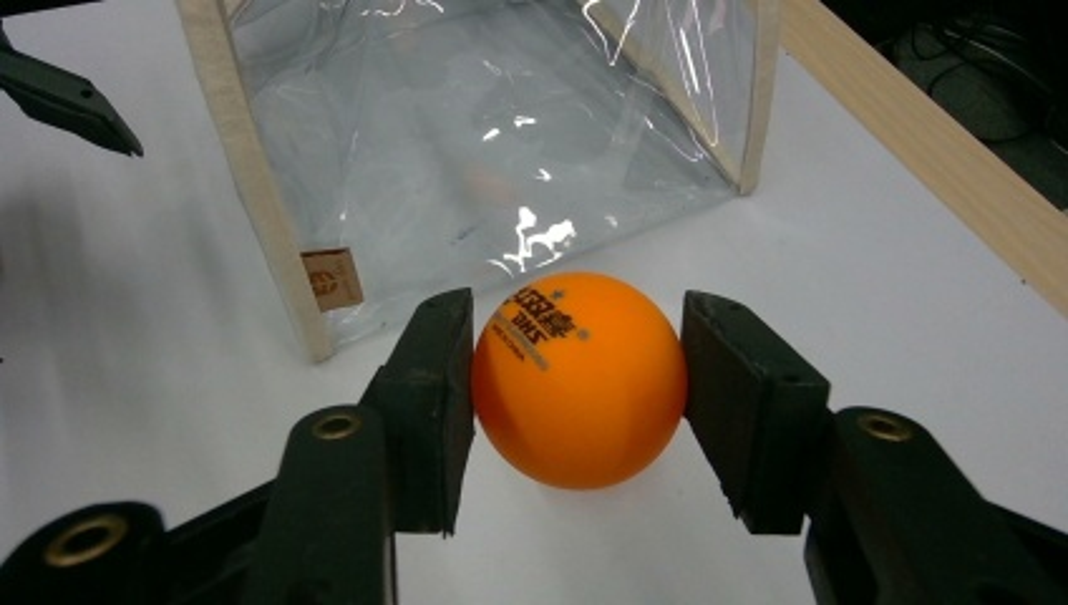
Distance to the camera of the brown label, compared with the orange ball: farther.
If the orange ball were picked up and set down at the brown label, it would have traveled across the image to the left.
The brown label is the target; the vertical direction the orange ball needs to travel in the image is up.
